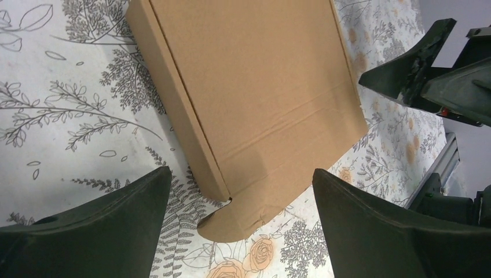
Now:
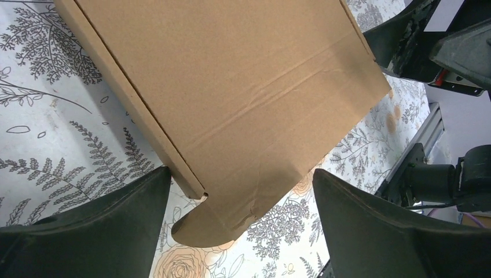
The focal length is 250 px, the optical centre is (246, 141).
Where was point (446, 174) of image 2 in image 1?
[465, 208]
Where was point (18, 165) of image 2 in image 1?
[106, 185]
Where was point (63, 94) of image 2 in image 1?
[142, 123]
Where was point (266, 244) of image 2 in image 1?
[296, 266]
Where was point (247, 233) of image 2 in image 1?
[281, 254]
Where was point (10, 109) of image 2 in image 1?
[103, 136]
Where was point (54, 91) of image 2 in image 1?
[136, 120]
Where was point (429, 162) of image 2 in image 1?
[445, 192]
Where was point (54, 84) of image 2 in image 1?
[136, 114]
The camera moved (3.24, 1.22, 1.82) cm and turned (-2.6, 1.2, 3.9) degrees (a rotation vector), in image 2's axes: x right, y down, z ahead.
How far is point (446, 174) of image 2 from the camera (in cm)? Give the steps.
In image 1: (465, 208)
Lens distortion: small
With the camera's turn undone = (465, 208) rotated by (2.6, -1.2, -3.9) degrees = (457, 181)
Shift in x = 457 - 446 = 11 px
Pixels from centre = 457 - 246 = 211 px
Depth = (focal length * move right - pixels from centre * move ahead) / shift = (250 * 3.24 - 211 * 1.82) / 11 = (810 - 384.02) / 11 = 425.98 / 11 = 38.7 cm
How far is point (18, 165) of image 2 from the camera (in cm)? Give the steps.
In image 1: (106, 185)
Lens distortion: small
With the camera's turn undone = (106, 185) rotated by (2.6, -1.2, -3.9) degrees = (103, 183)
Shift in x = 103 - 18 = 85 px
Pixels from centre = 103 - 246 = -143 px
Depth = (focal length * move right - pixels from centre * move ahead) / shift = (250 * 3.24 - (-143) * 1.82) / 85 = (810 - (-260.26)) / 85 = 1070.26 / 85 = 12.6 cm
